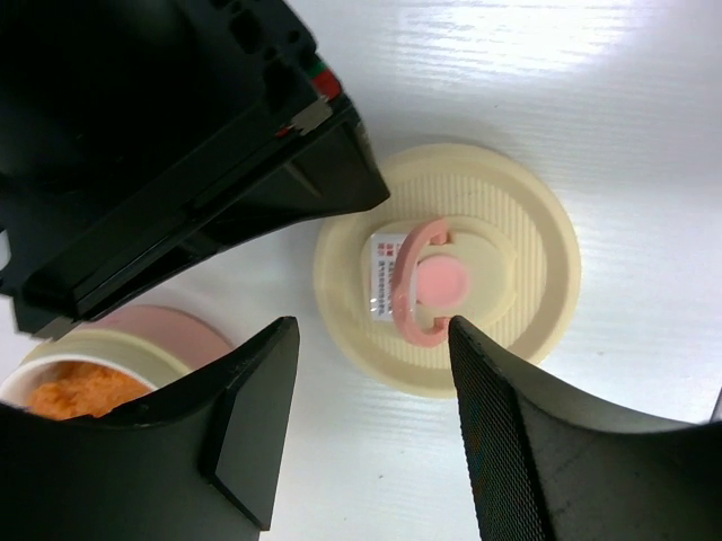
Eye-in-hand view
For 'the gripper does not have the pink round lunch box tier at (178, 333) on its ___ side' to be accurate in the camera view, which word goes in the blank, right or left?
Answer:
right
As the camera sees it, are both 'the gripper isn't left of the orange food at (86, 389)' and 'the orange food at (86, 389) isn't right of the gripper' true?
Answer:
yes
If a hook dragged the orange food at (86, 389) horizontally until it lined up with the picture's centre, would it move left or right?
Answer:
right
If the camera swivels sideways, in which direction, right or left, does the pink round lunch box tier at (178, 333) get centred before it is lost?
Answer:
left
